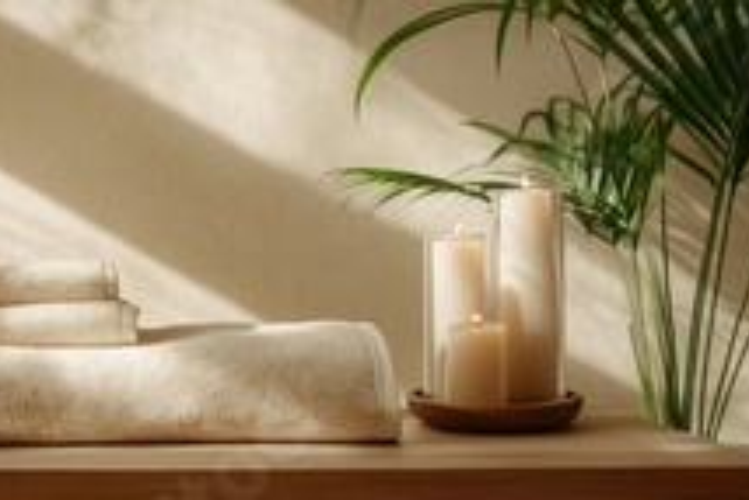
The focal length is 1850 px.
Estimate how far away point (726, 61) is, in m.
1.970
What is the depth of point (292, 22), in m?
2.318
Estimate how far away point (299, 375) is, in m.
1.587
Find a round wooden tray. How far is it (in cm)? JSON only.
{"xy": [498, 417], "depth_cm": 164.0}
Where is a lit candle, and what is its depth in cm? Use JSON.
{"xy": [530, 291], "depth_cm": 170.6}
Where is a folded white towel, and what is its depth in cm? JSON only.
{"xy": [134, 386], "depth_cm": 157.7}
